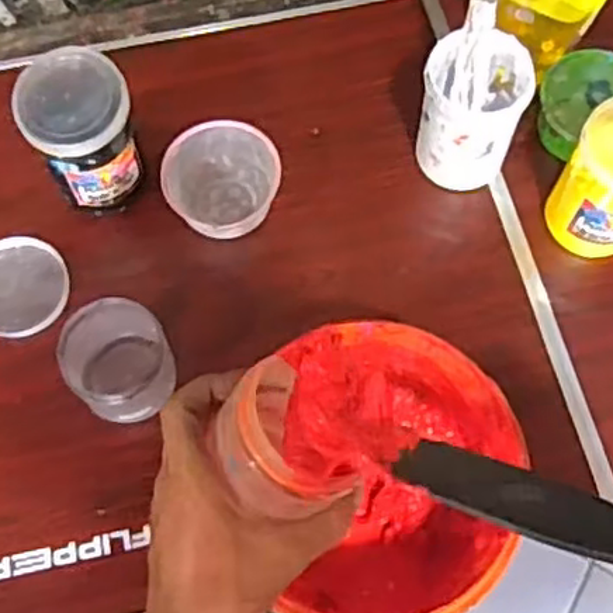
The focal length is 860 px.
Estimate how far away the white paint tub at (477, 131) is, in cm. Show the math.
Endpoints: (464, 28), (464, 192)
Physical span ≈ 16.2 cm
Span in the image = 192 − 28 = 164 px
Distance = focal length × physical span ÷ span in the image = 860 × 16.2 ÷ 164 = 85.0 cm
